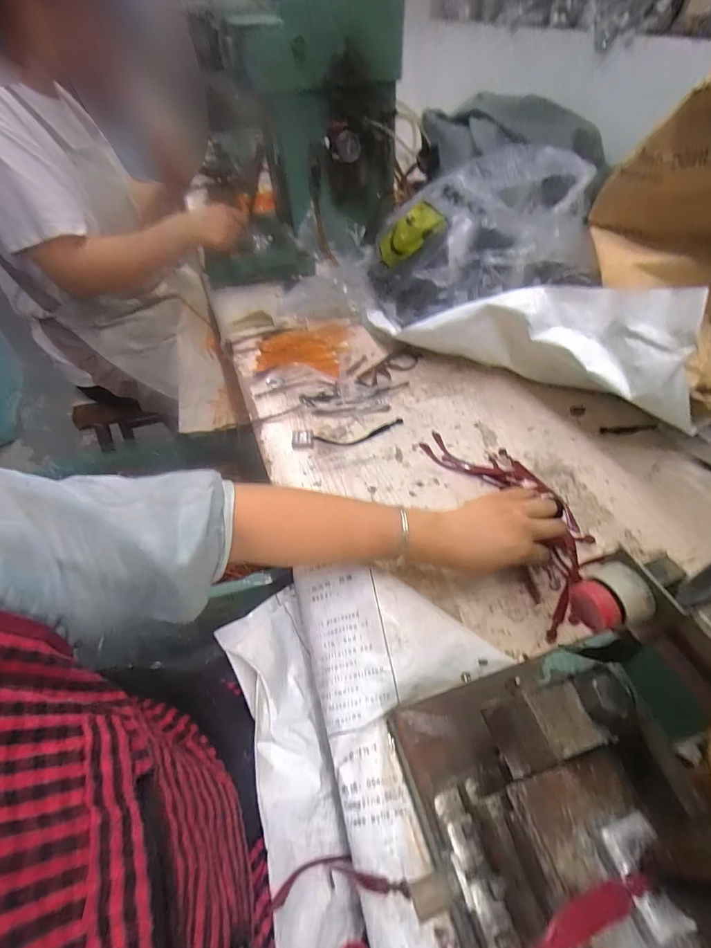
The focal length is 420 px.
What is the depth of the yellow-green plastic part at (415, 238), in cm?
68.5
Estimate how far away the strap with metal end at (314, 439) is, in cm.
59.1
